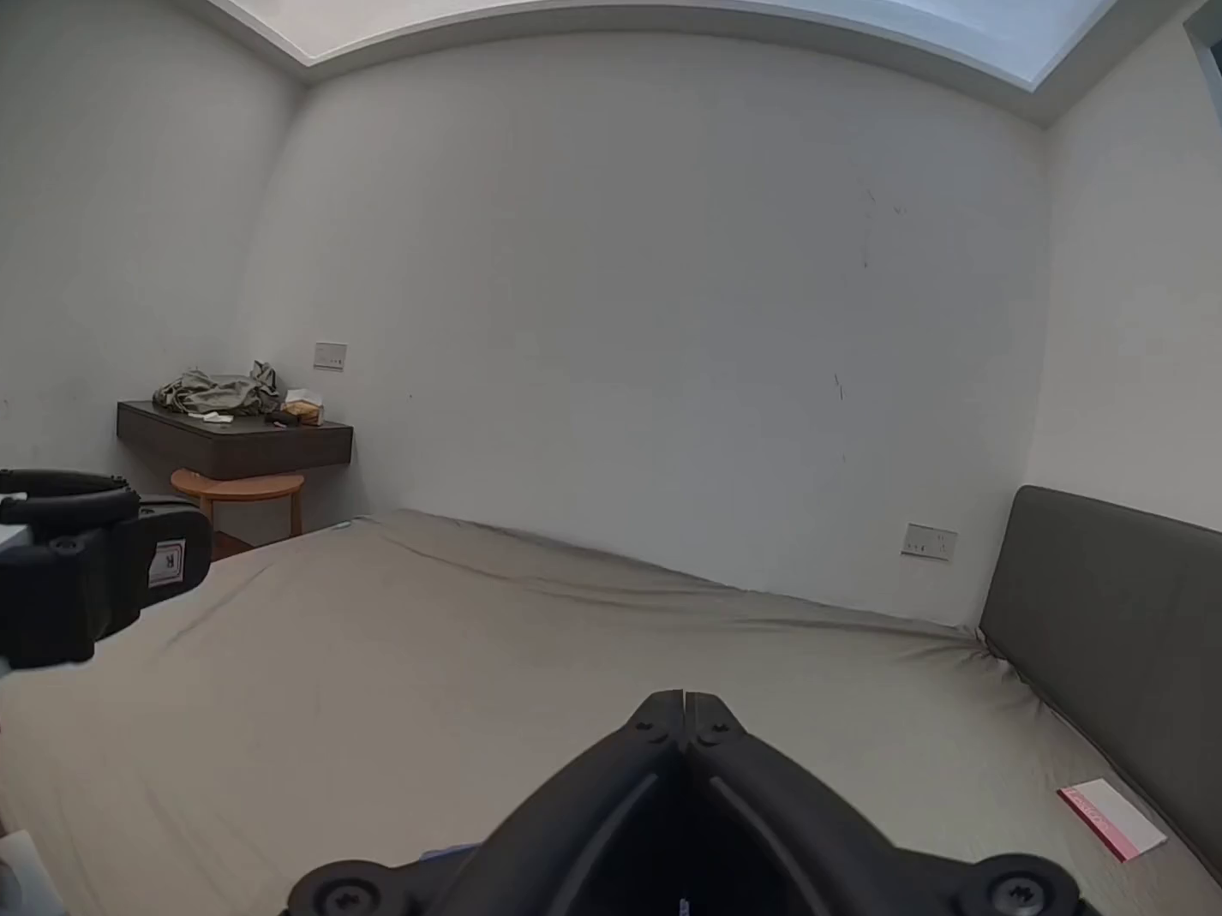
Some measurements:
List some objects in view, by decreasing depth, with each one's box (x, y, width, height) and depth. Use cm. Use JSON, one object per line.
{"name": "white wall socket", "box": [314, 342, 32, 30], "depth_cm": 151.7}
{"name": "white wall socket", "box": [902, 524, 55, 37], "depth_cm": 138.7}

